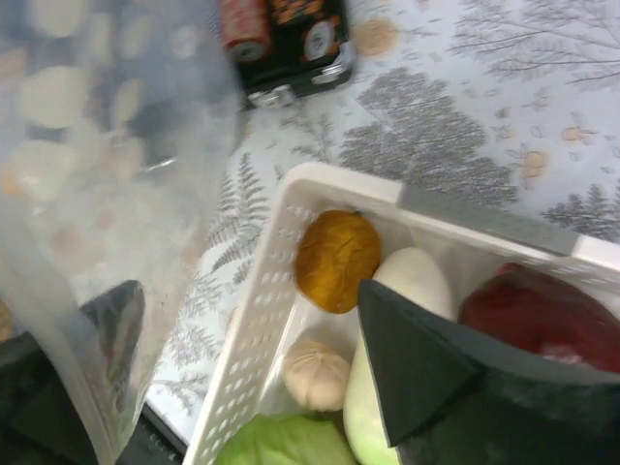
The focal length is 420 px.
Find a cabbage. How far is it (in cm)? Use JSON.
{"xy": [280, 440], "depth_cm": 24.1}
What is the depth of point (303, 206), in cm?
26.7
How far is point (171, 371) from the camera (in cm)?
35.7
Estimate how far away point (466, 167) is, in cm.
27.9
